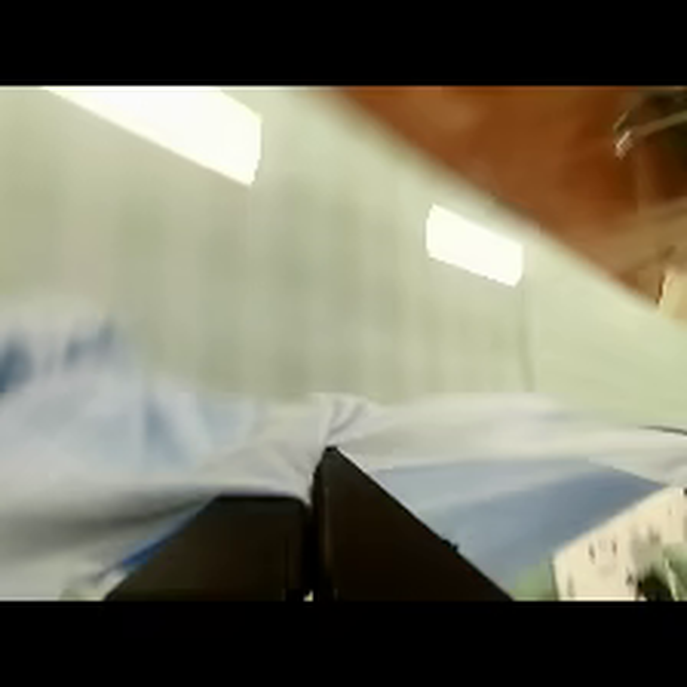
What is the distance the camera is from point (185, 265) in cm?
52.1

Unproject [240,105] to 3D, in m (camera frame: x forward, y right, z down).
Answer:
(0.613, -0.066, -0.208)

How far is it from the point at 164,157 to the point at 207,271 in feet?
0.285

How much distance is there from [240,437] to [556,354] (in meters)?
0.623

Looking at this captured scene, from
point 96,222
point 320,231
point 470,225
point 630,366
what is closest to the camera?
point 96,222

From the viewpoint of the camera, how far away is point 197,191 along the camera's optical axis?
0.544 meters

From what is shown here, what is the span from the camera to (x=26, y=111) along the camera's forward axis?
17.85 inches

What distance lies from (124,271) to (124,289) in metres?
0.012

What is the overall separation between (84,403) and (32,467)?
0.051 m

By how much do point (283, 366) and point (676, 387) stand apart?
1113mm

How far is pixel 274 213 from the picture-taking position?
0.602 metres

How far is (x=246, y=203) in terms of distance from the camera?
0.578m

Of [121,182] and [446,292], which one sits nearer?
[121,182]

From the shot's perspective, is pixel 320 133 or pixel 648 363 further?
pixel 648 363

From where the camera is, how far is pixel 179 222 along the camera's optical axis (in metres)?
0.522

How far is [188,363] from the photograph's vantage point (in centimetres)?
51.5

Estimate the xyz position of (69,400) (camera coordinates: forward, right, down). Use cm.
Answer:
(44.1, -15.0, 2.7)

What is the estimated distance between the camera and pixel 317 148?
0.683 meters

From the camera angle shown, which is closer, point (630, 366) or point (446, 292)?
point (446, 292)

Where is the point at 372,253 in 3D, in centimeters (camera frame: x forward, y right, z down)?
(72.0, 5.1, -10.0)

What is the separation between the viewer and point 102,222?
47.1cm

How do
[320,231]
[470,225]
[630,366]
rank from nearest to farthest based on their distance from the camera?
[320,231]
[470,225]
[630,366]

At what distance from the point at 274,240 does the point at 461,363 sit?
12.06 inches
